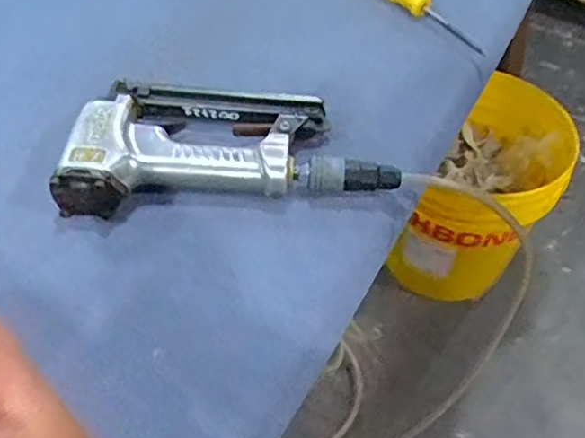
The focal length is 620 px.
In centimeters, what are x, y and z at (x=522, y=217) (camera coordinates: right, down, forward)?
(39.2, -0.2, 105.0)

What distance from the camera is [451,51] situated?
1.964 ft

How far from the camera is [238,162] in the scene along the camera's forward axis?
0.47 meters

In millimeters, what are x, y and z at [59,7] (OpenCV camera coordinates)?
(-230, -209, 623)

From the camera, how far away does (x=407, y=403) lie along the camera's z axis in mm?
1107

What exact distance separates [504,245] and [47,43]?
79.0cm

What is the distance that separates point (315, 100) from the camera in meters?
0.52

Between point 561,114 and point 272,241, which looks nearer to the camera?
point 272,241

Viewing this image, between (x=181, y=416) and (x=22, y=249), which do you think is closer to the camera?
(x=181, y=416)

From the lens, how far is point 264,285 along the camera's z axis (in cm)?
44.0

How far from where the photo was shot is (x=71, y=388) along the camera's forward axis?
37.9 centimetres

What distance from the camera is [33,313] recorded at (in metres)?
0.41

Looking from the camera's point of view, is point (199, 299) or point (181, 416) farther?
point (199, 299)

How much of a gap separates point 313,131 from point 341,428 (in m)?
0.72

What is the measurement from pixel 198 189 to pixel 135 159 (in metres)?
0.05

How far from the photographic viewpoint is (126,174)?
46.2 centimetres

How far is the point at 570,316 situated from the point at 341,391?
1.632ft

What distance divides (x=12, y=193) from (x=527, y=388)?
37.27 inches

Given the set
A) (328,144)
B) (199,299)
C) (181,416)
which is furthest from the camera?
(328,144)

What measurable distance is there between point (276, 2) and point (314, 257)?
0.31 metres

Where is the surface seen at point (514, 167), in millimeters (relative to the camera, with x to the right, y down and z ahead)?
(441, -103, 1223)

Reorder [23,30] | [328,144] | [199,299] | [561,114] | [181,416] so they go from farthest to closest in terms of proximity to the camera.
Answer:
[561,114]
[23,30]
[328,144]
[199,299]
[181,416]

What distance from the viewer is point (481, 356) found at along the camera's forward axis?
1151mm
